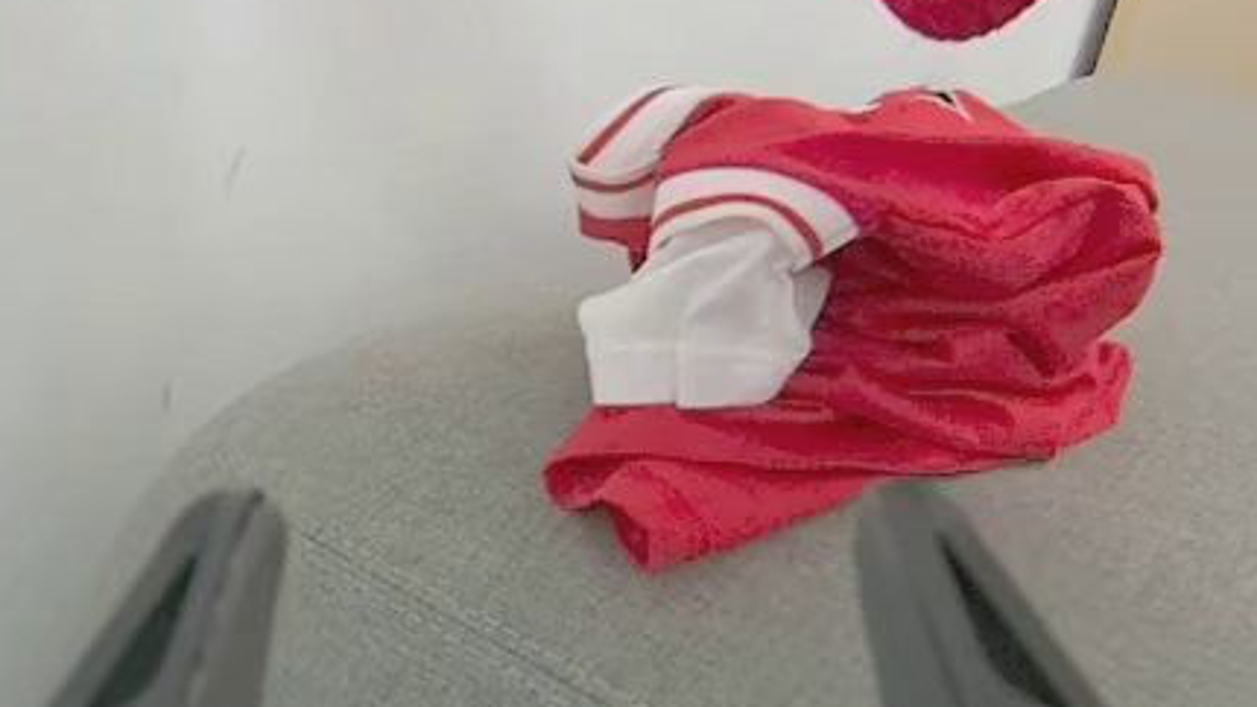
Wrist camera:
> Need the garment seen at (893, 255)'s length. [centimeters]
15.1 cm.
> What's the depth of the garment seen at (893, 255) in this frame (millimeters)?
415 mm.
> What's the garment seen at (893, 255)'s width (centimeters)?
10.7 cm.
